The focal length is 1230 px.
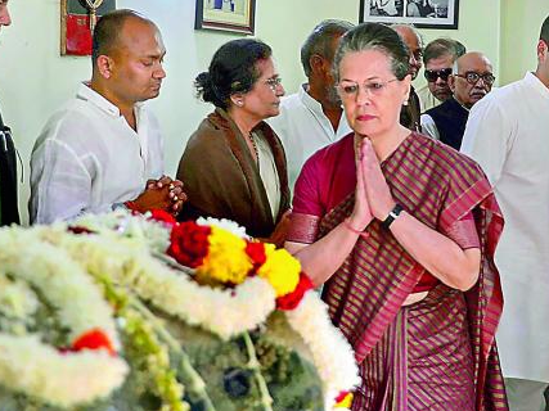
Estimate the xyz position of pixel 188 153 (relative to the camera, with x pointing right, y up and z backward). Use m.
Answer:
(-0.31, 0.19, -4.44)

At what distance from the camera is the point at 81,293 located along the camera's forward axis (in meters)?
1.79

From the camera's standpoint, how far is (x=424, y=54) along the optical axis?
746cm

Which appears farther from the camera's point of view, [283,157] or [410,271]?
[283,157]

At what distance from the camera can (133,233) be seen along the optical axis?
228cm

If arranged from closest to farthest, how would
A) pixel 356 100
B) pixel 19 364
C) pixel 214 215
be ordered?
1. pixel 19 364
2. pixel 356 100
3. pixel 214 215

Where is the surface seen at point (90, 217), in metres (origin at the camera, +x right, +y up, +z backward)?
(-0.36, -0.02, -2.38)

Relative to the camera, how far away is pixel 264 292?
222cm

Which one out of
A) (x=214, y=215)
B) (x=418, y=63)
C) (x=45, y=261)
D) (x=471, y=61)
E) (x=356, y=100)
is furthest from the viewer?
(x=471, y=61)

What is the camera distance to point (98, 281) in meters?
1.97

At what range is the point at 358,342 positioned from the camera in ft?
11.1

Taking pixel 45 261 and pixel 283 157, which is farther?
pixel 283 157

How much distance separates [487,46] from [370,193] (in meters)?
6.52

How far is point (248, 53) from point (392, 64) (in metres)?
1.39

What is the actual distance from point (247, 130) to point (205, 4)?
115 inches

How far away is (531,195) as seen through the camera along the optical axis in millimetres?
5025

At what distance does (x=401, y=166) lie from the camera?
339 cm

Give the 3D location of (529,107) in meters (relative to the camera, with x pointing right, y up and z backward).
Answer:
(1.04, 0.40, -5.09)

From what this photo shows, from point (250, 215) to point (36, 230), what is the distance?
2.29 metres

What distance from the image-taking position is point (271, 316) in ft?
7.52

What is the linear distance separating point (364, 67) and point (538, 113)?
6.45ft

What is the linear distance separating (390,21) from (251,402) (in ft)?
25.2

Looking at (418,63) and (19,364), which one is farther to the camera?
(418,63)
